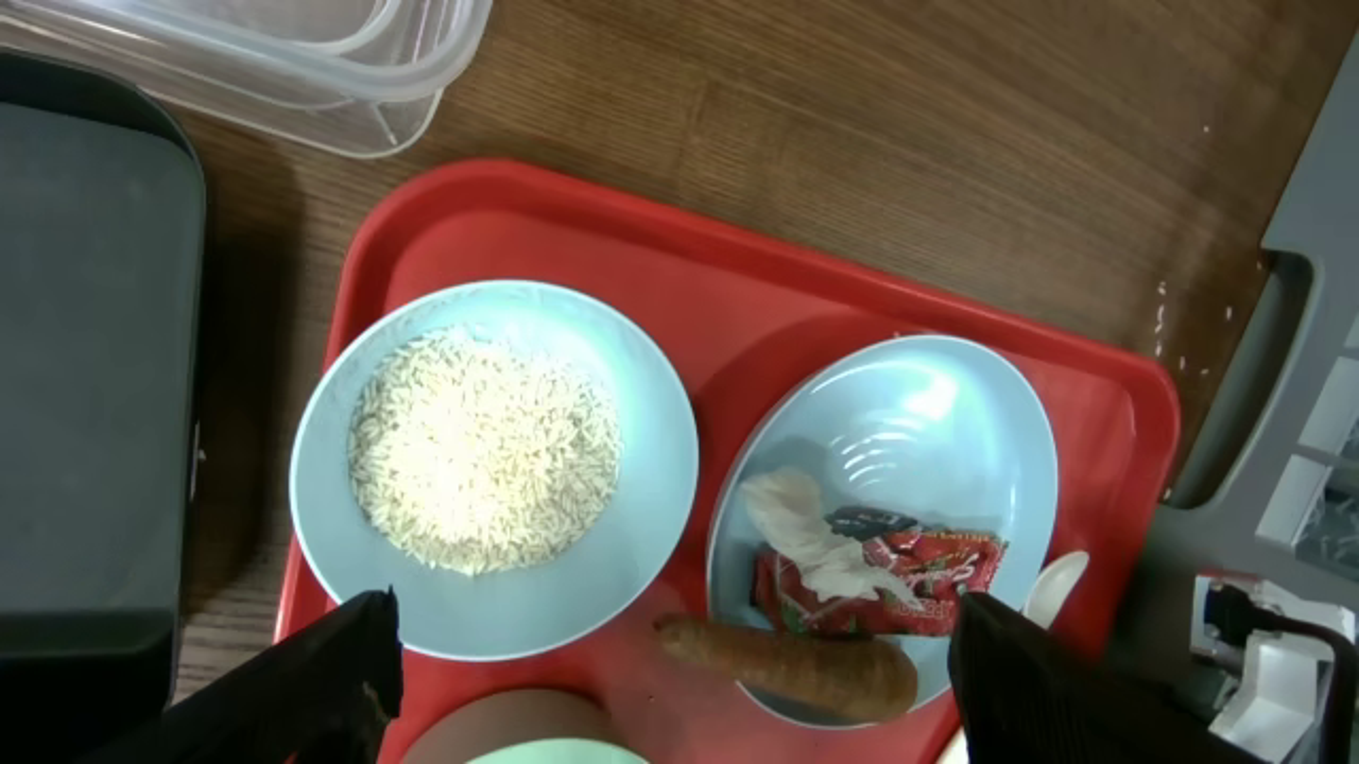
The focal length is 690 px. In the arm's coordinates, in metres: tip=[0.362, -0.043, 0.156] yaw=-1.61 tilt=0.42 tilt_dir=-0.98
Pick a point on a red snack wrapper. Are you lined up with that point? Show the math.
Red snack wrapper: pixel (945, 561)
Where the gripper would land: (522, 391)
Offset right in the picture ≈ 0.193 m
Offset up in the picture ≈ -0.094 m
Picture right, in the arm's axes = (cos(yaw), sin(yaw)) = (cos(-1.61), sin(-1.61)) = (-0.039, -0.999)
Picture up, in the arm's axes = (-sin(yaw), cos(yaw)) = (0.999, -0.039)
Move = offset right × picture right + offset up × picture up = 0.193 × (-0.039, -0.999) + (-0.094) × (0.999, -0.039) = (-0.101, -0.189) m
Target = tip + move = (0.362, -0.043) + (-0.101, -0.189) = (0.261, -0.232) m
Length of the move = √((-0.101)² + (-0.189)²) = 0.214 m
Lined up (within 0.02 m)? 0.214 ≥ 0.02, so no
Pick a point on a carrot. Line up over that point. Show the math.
Carrot: pixel (852, 678)
Where the gripper would land: (522, 391)
Offset right in the picture ≈ 0.126 m
Offset up in the picture ≈ -0.123 m
Picture right, in the arm's axes = (cos(yaw), sin(yaw)) = (cos(-1.61), sin(-1.61)) = (-0.039, -0.999)
Picture up, in the arm's axes = (-sin(yaw), cos(yaw)) = (0.999, -0.039)
Move = offset right × picture right + offset up × picture up = 0.126 × (-0.039, -0.999) + (-0.123) × (0.999, -0.039) = (-0.128, -0.121) m
Target = tip + move = (0.362, -0.043) + (-0.128, -0.121) = (0.234, -0.164) m
Length of the move = √((-0.128)² + (-0.121)²) = 0.176 m
Lined up to begin with (within 0.02 m)? 0.176 ≥ 0.02, so no
